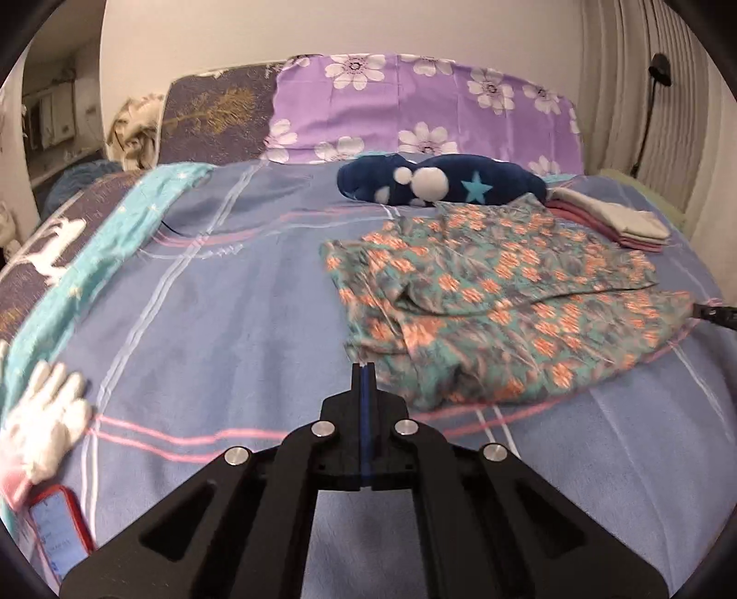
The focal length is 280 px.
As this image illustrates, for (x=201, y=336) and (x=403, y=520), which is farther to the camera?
(x=201, y=336)

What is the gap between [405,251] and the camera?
272 millimetres

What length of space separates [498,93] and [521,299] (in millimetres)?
1227

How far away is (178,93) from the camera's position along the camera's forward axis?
751mm

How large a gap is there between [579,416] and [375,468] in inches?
6.29

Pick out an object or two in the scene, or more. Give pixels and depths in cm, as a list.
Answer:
- navy star-patterned plush [438,184]: 42.0 cm
- folded floral garment [502,295]: 22.9 cm

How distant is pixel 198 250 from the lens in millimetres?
361

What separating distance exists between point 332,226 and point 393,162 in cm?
18.1

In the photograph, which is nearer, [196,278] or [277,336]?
[277,336]

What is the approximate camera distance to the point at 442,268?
25.4cm

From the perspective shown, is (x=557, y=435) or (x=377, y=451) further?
(x=557, y=435)

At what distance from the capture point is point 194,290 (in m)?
0.281

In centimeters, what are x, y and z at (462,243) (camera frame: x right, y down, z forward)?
(11.2, -6.2, 30.3)

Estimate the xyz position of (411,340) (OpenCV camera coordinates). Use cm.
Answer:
(3.1, 2.7, 18.1)

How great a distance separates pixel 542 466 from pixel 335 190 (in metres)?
0.528

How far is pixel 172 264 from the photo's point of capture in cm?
32.3

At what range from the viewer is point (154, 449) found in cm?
13.3

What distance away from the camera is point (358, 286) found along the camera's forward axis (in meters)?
0.227
